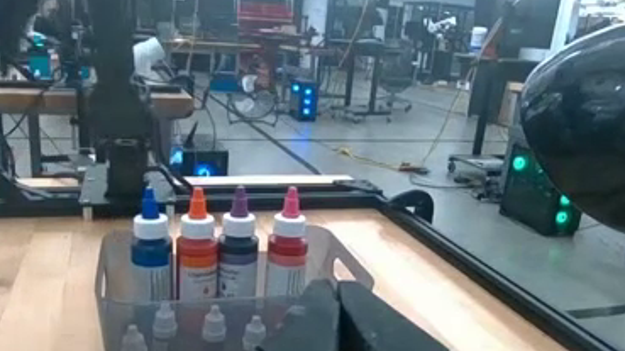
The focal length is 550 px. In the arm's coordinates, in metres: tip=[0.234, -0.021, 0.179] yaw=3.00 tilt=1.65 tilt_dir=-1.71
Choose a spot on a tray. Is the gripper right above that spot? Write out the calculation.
Tray: pixel (219, 324)
Where the gripper would land: below the image
Offset right in the image ~ -0.046 m
Offset up in the image ~ 0.244 m
Image right, in the arm's axes = (cos(yaw), sin(yaw)) = (cos(3.00), sin(3.00)) = (-0.990, 0.141)
Image up, in the arm's axes = (-sin(yaw), cos(yaw)) = (-0.141, -0.990)
Move = offset right * image right + offset up * image up = -0.046 * (-0.990, 0.141) + 0.244 * (-0.141, -0.990) = (0.011, -0.248) m
Target = tip + move = (0.234, -0.021) + (0.011, -0.248) = (0.245, -0.269) m
Distance to move = sqrt(0.011**2 + (-0.248)**2) = 0.248 m
Lined up (within 0.02 m)? 0.248 >= 0.02, so no
